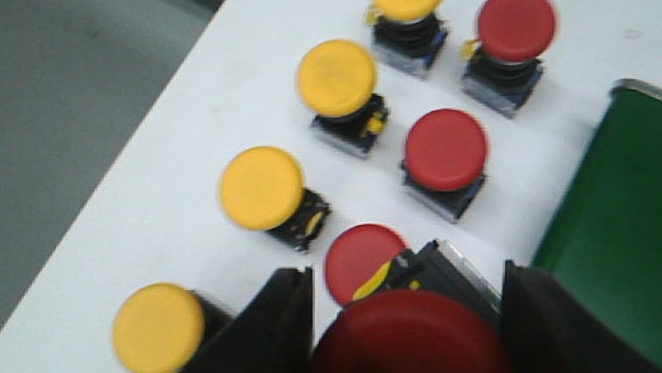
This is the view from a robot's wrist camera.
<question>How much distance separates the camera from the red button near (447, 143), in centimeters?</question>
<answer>27.8 centimeters</answer>
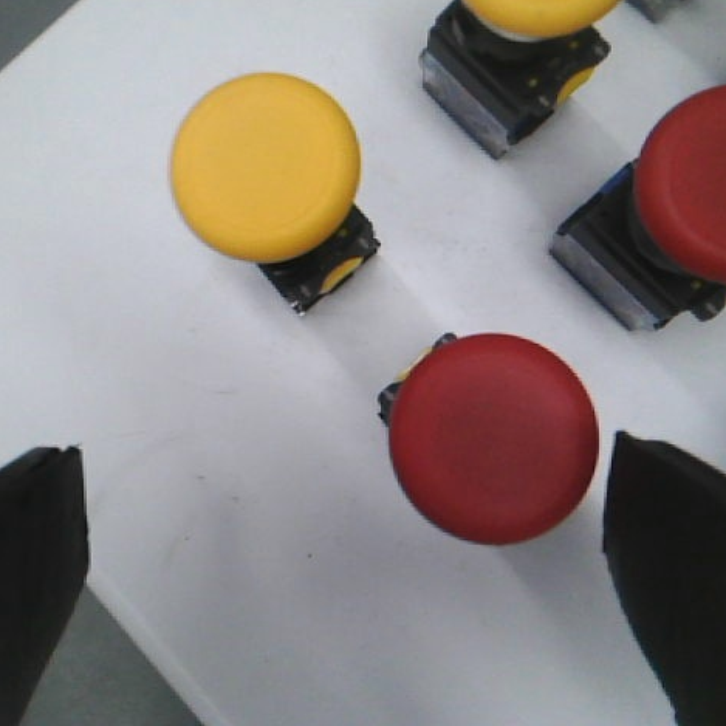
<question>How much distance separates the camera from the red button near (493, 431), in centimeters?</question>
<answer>13.9 centimeters</answer>
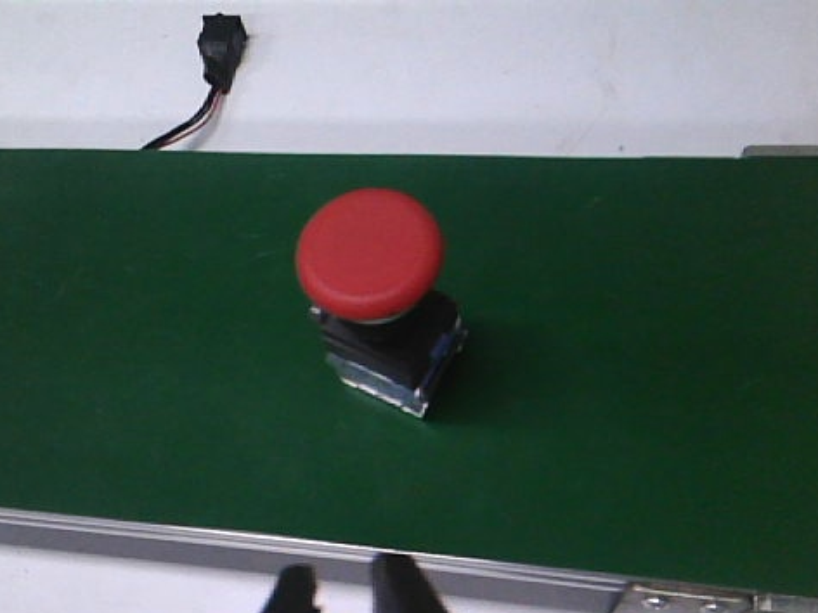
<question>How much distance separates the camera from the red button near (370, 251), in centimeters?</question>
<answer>20.7 centimeters</answer>
